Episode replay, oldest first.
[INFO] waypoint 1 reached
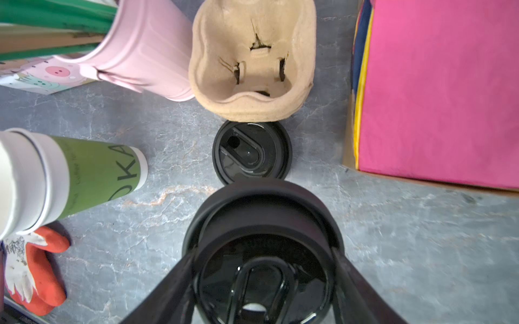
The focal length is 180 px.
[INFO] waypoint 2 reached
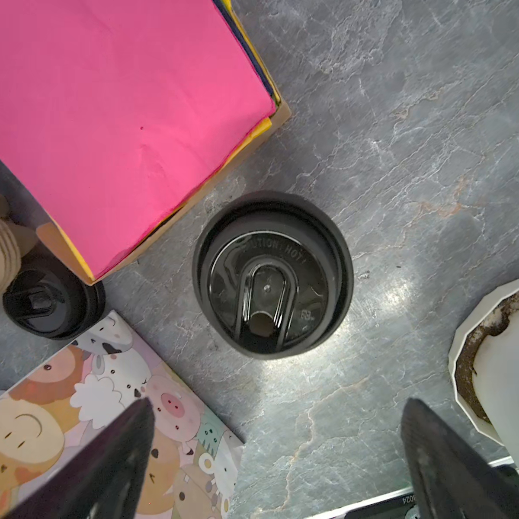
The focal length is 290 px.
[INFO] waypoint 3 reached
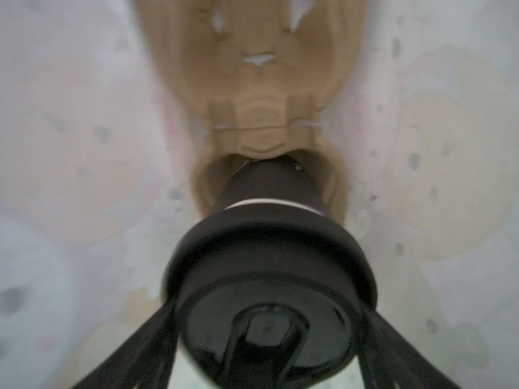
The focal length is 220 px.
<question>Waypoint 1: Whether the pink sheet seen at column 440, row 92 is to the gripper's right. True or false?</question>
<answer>true</answer>
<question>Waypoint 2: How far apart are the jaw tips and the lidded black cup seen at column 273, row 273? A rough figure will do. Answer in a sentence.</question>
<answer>The separation between the fingertips and the lidded black cup seen at column 273, row 273 measures 6 cm.</answer>
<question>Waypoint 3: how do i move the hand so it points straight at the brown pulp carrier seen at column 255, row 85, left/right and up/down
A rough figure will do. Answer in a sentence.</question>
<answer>The alignment correction needed for the brown pulp carrier seen at column 255, row 85 in the end effector's frame is 1 cm left and 8 cm up.</answer>
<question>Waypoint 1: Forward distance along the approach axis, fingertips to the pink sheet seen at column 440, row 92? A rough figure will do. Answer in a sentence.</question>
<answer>In the gripper's forward direction, the gap from the tips to the pink sheet seen at column 440, row 92 measures 8 cm.</answer>
